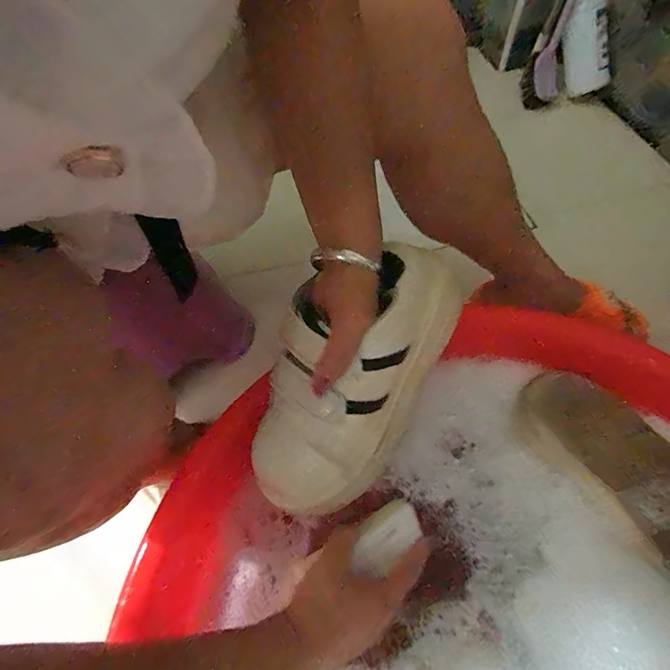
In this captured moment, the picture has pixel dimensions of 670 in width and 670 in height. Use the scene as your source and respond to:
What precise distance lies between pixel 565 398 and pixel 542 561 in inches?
5.91

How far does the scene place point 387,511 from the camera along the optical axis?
0.353 m

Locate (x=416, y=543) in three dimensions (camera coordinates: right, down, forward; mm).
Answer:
(72, 185, 343)

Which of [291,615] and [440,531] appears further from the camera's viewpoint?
[440,531]

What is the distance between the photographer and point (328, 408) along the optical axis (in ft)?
0.922

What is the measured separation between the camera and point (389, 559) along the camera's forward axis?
1.097ft

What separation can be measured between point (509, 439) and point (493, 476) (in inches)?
1.59

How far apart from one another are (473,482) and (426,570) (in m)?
0.089

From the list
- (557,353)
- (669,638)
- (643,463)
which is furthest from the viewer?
(557,353)

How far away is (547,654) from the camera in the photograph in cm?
29.5

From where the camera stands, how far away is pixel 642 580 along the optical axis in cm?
30.6

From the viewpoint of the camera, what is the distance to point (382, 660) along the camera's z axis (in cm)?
29.3

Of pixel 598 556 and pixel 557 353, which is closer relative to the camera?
pixel 598 556

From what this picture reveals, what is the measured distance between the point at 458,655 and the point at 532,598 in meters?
0.075

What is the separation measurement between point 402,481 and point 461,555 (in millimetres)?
77

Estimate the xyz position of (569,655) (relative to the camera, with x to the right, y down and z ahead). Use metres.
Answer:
(0.177, 0.242, 0.292)

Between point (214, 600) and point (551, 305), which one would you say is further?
point (551, 305)

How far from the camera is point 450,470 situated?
1.222 ft

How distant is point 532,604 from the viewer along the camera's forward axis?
31.4cm

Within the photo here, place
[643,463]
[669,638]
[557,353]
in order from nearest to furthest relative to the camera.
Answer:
[669,638] < [643,463] < [557,353]

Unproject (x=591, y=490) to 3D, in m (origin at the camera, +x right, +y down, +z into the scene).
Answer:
(0.230, 0.139, 0.345)

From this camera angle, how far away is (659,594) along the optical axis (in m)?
0.299

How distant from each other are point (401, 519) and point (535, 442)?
0.492 feet
